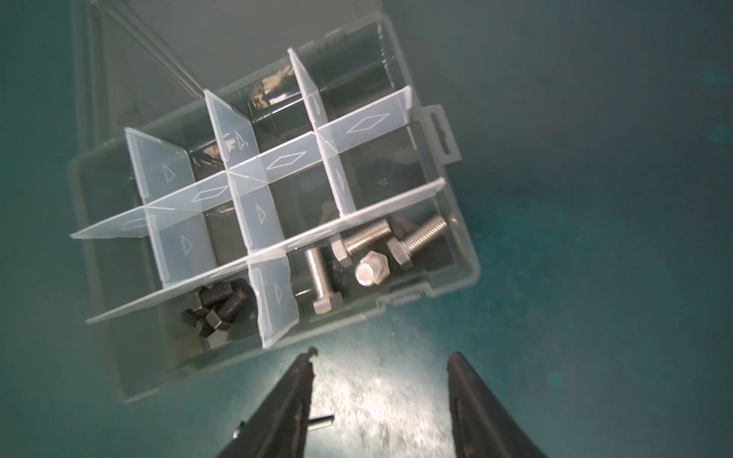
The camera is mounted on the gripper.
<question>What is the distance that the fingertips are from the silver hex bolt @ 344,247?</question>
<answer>The fingertips are 0.128 m from the silver hex bolt @ 344,247.</answer>
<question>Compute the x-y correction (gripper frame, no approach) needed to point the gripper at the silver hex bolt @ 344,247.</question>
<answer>To center the silver hex bolt @ 344,247 on the tool axis, the gripper moves 0.025 m left and 0.027 m down.</answer>
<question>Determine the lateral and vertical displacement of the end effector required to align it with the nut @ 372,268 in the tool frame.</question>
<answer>The in-plane displacement from the gripper axis to the nut @ 372,268 amounts to 0.002 m left and 0.029 m down.</answer>
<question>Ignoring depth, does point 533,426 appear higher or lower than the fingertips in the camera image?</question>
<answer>Point 533,426 is lower in the camera image.</answer>
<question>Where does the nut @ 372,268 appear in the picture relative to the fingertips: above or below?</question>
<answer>The nut @ 372,268 appears above the fingertips in the picture.</answer>
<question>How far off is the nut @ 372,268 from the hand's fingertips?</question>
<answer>It measures 0.101 m.</answer>
